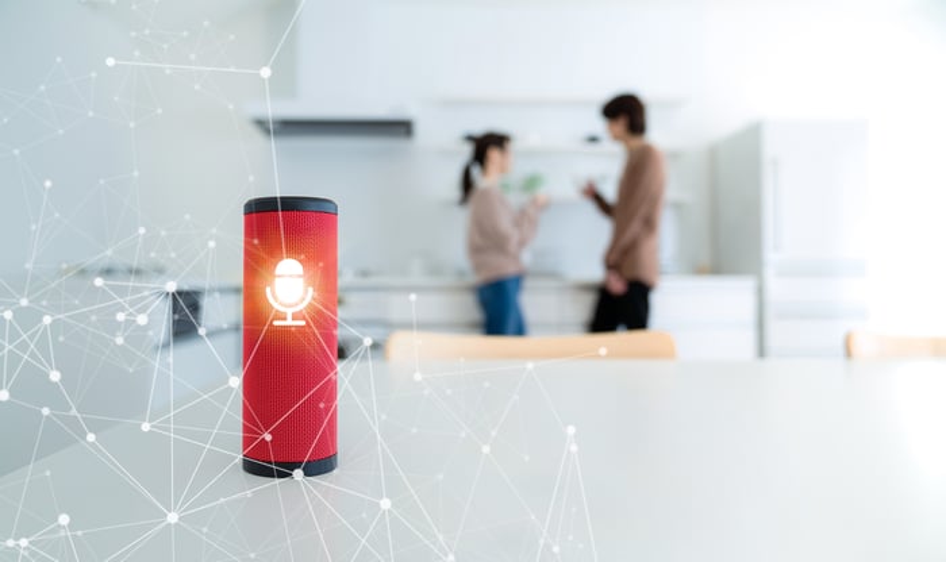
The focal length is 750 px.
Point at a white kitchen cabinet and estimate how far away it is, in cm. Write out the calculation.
Location: (562, 308)
Edges: (343, 304), (753, 316)
Size in the image = sqrt((753 - 343)**2 + (316 - 304)**2) = 410 px
Physical size ~ 207.1 cm
Distance = focal length * physical size / size in the image = 750 * 207.1 / 410 = 378.8 cm
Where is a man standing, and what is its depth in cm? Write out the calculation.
Location: (630, 222)
Edges: (627, 327), (635, 97)
Size in the image = sqrt((635 - 627)**2 + (327 - 97)**2) = 230 px
Physical size ~ 101.8 cm
Distance = focal length * physical size / size in the image = 750 * 101.8 / 230 = 332.0 cm
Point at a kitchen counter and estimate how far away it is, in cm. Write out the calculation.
Location: (529, 283)
Edges: (338, 283), (752, 283)
Size in the image = 752 - 338 = 414 px
Physical size ~ 206.8 cm
Distance = focal length * physical size / size in the image = 750 * 206.8 / 414 = 374.6 cm
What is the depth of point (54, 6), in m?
1.054
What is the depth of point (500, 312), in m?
3.485
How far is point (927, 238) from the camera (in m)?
4.374
